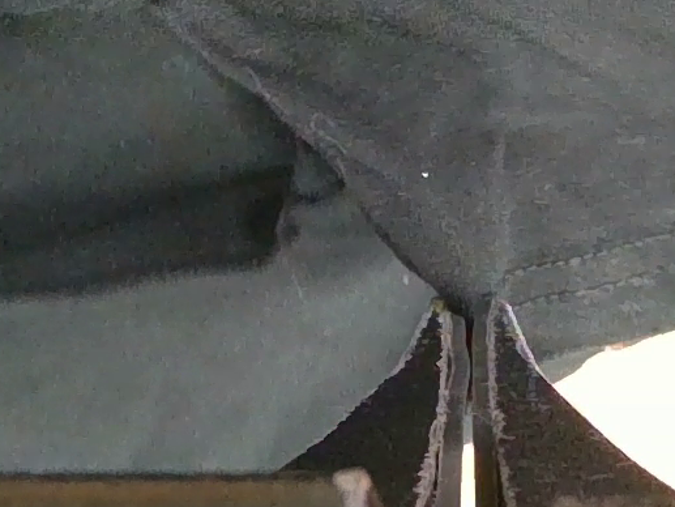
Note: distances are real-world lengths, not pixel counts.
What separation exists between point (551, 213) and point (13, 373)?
0.351 feet

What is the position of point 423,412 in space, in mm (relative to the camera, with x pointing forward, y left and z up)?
(93, -10, -17)

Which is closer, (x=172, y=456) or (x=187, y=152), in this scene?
(x=187, y=152)

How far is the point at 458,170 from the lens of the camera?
0.495ft

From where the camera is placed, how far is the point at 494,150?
157mm

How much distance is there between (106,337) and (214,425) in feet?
0.114

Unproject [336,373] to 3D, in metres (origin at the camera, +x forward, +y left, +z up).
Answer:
(0.194, 0.000, -0.027)

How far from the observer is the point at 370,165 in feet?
0.479

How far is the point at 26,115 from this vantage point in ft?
0.473

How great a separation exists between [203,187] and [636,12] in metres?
0.089

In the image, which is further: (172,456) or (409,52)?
(172,456)

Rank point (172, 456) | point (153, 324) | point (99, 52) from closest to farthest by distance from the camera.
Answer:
1. point (99, 52)
2. point (153, 324)
3. point (172, 456)

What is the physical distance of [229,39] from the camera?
0.464 feet

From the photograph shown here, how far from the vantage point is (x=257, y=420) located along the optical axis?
7.56 inches

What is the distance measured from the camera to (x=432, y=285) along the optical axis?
0.145m

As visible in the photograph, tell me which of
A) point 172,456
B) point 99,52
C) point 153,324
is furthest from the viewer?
point 172,456

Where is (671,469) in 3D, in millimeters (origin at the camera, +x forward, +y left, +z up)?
(279, -114, -74)

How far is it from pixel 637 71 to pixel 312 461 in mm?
117

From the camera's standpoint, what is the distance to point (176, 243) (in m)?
0.157

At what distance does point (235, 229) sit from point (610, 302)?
0.085 m

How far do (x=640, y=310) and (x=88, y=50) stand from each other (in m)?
0.125

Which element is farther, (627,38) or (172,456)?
(172,456)

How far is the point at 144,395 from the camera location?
177 mm
